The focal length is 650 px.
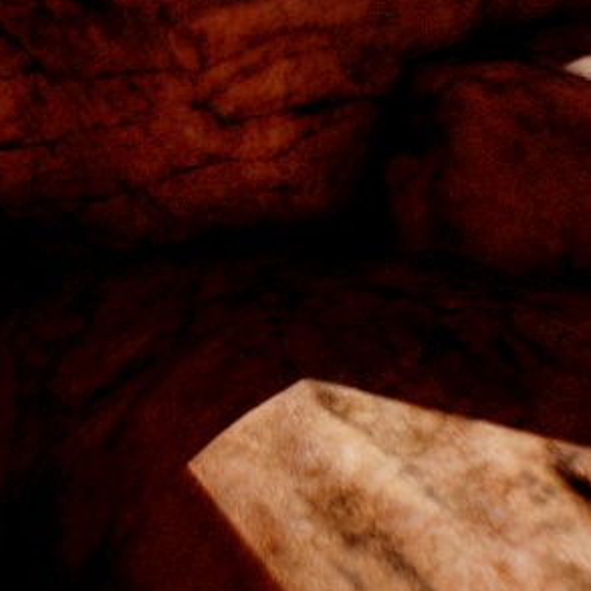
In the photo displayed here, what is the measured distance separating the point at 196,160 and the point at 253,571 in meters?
3.68

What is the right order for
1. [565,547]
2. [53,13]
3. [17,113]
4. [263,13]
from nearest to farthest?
[565,547]
[263,13]
[53,13]
[17,113]

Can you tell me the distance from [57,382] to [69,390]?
0.65ft

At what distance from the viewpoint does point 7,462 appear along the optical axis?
5053mm

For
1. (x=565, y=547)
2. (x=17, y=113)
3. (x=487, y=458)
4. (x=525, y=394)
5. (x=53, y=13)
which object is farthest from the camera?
(x=17, y=113)

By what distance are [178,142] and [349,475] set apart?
3474mm

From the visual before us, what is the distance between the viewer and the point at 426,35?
5844 millimetres

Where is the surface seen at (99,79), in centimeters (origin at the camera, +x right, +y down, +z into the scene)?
(-184, -202, 567)

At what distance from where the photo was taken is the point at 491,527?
3731mm

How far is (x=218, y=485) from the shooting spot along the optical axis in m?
4.11

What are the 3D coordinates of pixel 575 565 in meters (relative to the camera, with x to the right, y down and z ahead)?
(1.36, 1.27, 3.55)

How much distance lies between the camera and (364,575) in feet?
12.0

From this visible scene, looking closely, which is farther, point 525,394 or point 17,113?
point 17,113

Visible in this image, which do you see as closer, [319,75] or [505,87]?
[505,87]

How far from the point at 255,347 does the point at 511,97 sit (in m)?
2.85

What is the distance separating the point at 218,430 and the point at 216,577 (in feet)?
2.72

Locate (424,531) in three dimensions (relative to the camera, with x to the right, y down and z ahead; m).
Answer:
(0.67, 1.20, 3.76)

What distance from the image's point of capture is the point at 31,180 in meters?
6.53

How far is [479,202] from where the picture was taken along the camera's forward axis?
212 inches

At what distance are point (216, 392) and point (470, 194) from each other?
2651 millimetres

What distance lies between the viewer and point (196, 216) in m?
6.72

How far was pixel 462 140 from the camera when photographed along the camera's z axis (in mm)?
5402

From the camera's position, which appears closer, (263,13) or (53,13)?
(263,13)
